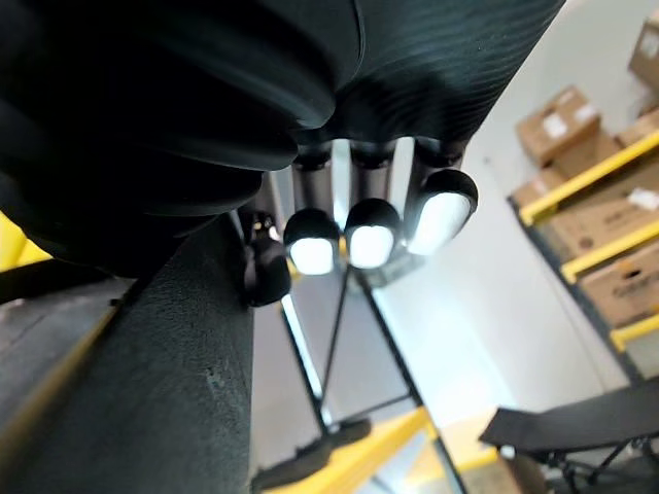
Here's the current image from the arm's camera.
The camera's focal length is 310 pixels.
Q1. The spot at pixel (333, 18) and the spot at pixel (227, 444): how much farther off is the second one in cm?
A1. 2.5 centimetres

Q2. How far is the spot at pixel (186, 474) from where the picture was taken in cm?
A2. 6.2 centimetres

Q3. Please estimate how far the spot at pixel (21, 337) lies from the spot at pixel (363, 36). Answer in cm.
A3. 8.7 centimetres

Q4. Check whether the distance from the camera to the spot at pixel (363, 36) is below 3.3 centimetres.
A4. nope

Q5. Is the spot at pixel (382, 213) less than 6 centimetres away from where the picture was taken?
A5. nope

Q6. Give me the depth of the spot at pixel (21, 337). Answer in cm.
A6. 6.1 centimetres

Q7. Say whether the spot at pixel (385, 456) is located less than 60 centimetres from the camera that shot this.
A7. nope

